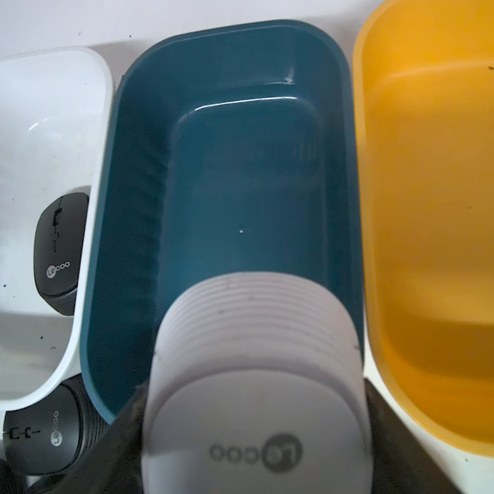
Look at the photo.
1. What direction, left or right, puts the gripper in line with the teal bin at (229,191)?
Left.
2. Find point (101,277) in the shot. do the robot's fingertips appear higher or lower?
Lower.
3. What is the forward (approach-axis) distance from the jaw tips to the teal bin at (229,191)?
17.1 centimeters.
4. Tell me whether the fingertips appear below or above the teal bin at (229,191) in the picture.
Below.
